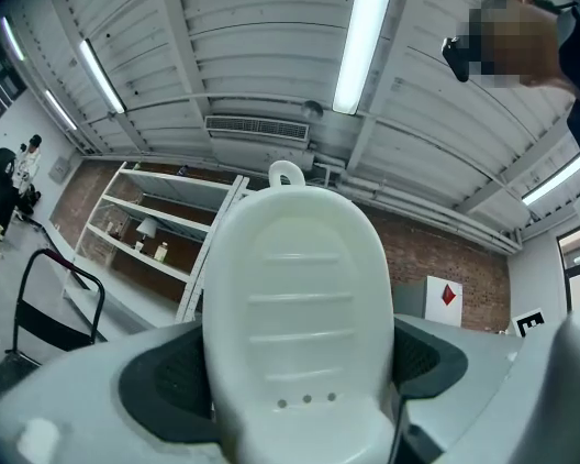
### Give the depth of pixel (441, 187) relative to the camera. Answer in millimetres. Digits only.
1721

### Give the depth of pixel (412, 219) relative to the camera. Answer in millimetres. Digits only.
2011

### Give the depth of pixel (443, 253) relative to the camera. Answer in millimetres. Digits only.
1811

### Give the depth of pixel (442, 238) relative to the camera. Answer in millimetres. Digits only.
1901

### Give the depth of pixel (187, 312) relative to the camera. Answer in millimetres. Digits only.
1000

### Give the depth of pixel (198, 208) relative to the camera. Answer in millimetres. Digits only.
2043

